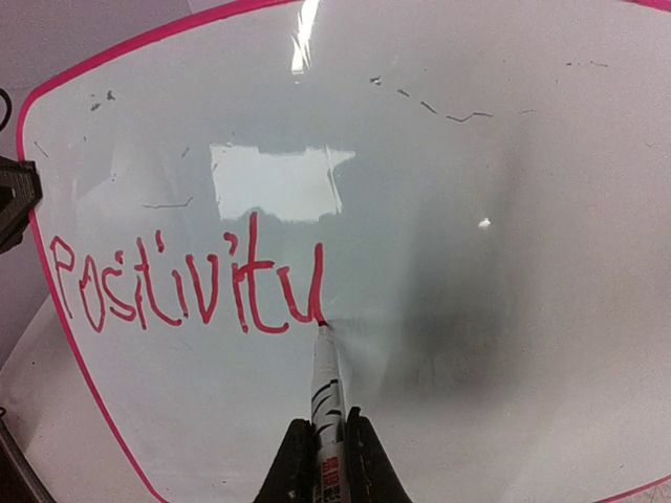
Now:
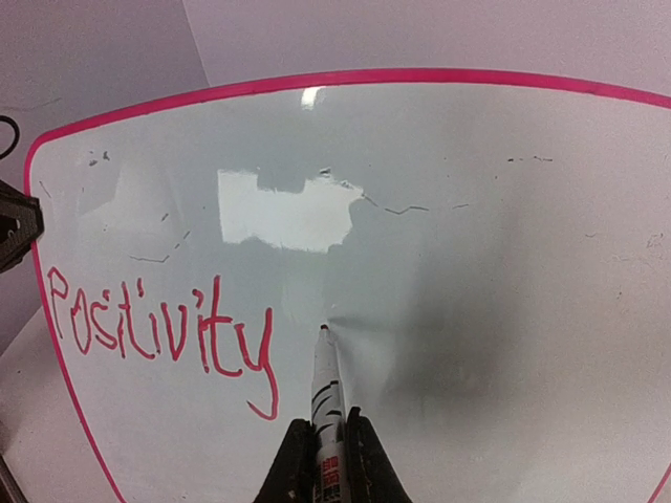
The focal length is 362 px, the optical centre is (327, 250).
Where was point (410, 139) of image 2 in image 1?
[467, 42]
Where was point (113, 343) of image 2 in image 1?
[131, 313]
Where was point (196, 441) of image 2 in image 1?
[236, 416]
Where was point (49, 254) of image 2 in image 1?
[50, 222]
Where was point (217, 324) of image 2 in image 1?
[256, 271]
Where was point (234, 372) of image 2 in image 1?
[279, 328]
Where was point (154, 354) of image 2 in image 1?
[181, 319]
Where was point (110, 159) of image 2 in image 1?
[115, 98]
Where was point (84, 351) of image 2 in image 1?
[98, 328]
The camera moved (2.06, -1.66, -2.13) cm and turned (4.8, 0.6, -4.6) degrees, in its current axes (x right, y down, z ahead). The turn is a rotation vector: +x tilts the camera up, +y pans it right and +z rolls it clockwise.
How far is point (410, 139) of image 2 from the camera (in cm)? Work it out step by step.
Match in image 1: (467, 42)
Lens distortion: too large to triangulate
Depth ≈ 13.2 cm
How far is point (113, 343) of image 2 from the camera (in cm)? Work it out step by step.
Match in image 1: (131, 313)
Lens distortion: too large to triangulate
Depth ≈ 17.7 cm
